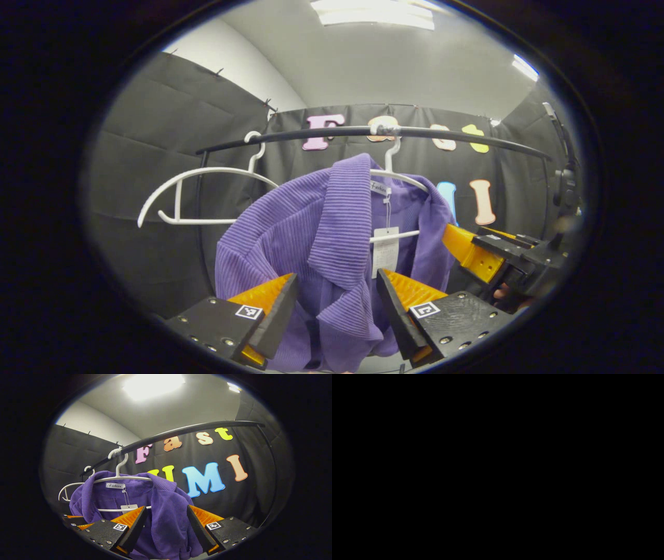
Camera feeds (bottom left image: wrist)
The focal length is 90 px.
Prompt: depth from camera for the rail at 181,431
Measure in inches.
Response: The depth is 5.9in.

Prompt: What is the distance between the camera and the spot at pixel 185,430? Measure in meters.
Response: The spot at pixel 185,430 sits about 0.148m away.

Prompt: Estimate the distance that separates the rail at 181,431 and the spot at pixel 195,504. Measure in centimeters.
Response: I'd say 63.0cm.

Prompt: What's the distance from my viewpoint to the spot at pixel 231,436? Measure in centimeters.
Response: It's about 68.2cm away.

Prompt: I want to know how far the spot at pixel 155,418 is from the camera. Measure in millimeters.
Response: Around 1854mm.

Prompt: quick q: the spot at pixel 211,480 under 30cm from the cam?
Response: nope

